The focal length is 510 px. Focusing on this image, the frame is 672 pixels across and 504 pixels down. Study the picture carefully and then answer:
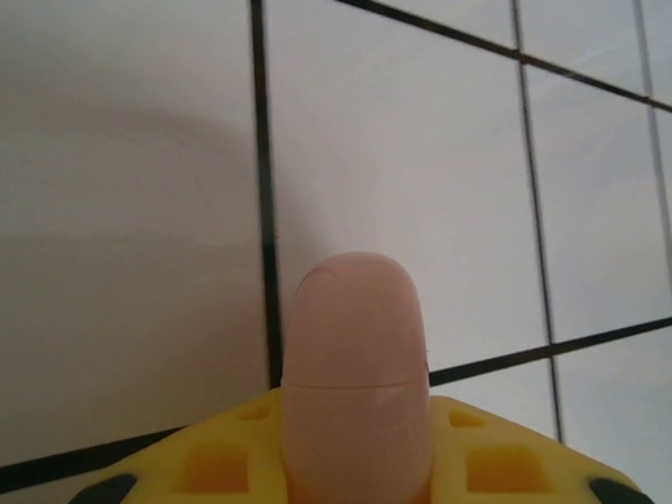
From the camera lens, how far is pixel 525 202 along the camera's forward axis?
0.165 meters

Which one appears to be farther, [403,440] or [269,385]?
[269,385]

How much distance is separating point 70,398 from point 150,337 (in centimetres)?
1.6

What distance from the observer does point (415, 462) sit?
0.213ft

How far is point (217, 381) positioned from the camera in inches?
4.01

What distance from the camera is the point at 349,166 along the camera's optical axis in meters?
0.125

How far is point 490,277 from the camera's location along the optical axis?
0.151m

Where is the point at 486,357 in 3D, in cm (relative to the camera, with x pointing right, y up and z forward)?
(4.4, -3.0, 14.7)

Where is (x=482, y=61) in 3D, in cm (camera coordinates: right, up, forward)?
(4.7, 6.1, 15.9)

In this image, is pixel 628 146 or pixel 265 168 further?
pixel 628 146

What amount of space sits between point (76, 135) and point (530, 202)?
0.133 metres

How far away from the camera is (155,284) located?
97mm

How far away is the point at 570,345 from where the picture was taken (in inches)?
6.77

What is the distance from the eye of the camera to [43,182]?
0.088 meters

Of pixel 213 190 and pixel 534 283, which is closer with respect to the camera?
pixel 213 190

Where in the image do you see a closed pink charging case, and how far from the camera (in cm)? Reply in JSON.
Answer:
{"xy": [356, 348], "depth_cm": 6.7}

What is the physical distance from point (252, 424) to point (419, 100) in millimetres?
100
